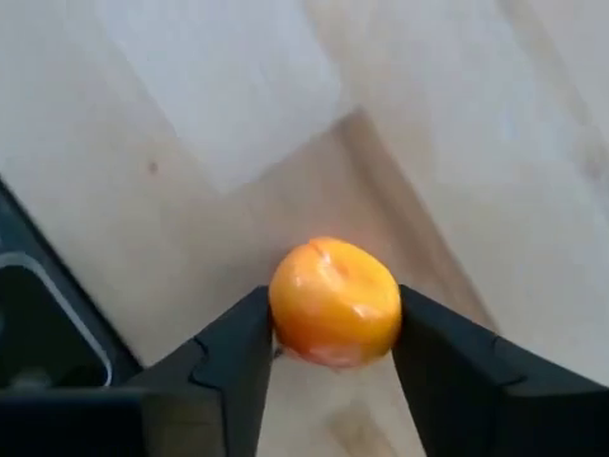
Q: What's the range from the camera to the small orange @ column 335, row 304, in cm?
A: 8.4cm
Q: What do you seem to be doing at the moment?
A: Gripping a round orange object
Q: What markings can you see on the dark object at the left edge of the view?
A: It has a pale, curved outline running along its dark surface.
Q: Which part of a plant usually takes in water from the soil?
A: The roots
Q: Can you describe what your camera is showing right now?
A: A shiny orange, rounded object sits between two dark gripper fingers above a pale, blurry surface, with a dark object at the left edge.
